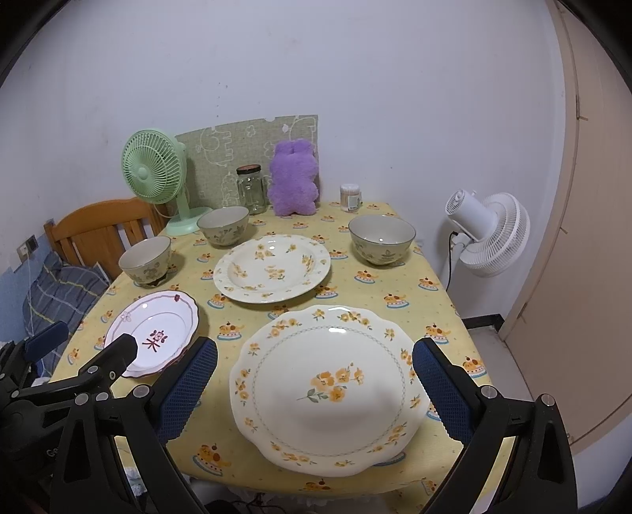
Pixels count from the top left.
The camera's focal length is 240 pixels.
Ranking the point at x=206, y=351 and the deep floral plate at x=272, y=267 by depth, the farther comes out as the deep floral plate at x=272, y=267.
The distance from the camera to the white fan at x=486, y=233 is twenty-three inches.
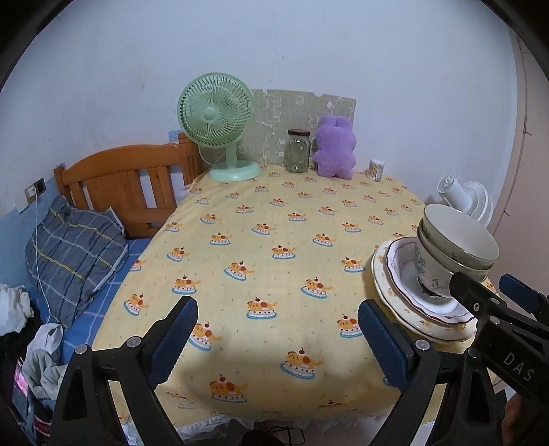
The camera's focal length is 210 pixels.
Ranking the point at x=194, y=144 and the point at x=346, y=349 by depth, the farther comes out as the point at x=194, y=144.
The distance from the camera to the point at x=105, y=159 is twenty-six inches.
